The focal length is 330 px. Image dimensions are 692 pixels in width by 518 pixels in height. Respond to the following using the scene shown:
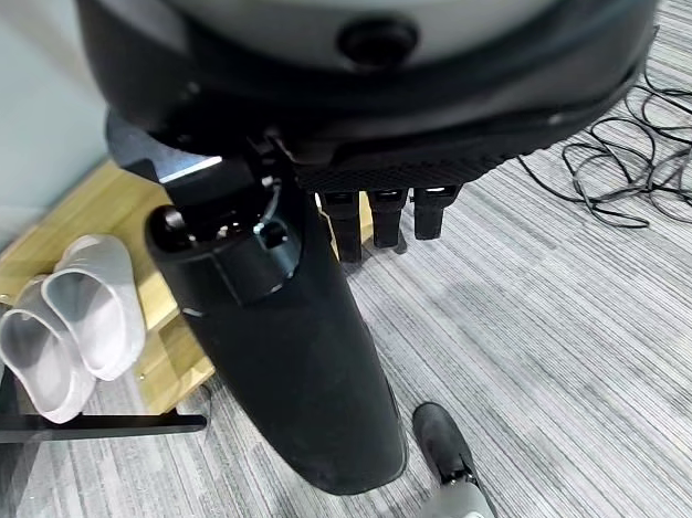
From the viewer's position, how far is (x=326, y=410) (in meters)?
0.074

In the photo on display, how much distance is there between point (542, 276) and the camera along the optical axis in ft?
1.979

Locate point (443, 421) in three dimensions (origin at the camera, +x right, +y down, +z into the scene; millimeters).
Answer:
(165, 273, 551)

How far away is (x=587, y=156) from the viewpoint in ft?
2.123

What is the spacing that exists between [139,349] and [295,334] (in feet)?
1.373

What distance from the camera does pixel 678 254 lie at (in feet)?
1.803

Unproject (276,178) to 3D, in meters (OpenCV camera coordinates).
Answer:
(-0.012, -0.015, 0.061)

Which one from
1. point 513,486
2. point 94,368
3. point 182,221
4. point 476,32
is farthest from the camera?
point 513,486

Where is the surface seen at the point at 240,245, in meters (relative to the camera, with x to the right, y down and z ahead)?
(-0.017, -0.002, 0.054)

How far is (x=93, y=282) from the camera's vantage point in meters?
0.427

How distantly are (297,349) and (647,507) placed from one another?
26.46 inches

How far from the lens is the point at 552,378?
543mm

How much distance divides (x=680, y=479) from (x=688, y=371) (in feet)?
0.510

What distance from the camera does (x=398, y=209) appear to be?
0.454 feet

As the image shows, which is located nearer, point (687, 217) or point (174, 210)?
point (174, 210)

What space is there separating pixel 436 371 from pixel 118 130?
61.8 cm

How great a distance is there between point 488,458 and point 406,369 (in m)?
0.185

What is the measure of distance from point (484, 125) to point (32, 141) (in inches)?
22.83

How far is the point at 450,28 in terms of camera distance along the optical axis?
39 mm

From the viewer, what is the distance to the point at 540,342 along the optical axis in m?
0.567

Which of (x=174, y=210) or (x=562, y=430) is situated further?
(x=562, y=430)

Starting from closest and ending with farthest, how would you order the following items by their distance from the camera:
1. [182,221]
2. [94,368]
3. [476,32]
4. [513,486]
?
1. [476,32]
2. [182,221]
3. [94,368]
4. [513,486]

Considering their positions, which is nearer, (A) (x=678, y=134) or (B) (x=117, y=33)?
(B) (x=117, y=33)
